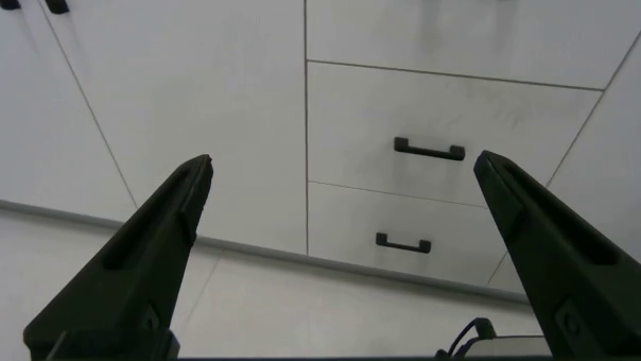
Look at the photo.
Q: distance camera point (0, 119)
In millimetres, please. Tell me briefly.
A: Estimated at 649 mm.
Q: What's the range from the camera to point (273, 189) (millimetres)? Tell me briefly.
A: About 615 mm.
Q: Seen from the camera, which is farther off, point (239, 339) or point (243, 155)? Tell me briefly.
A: Probably point (239, 339).
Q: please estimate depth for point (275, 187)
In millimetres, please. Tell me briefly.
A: 611 mm or so.
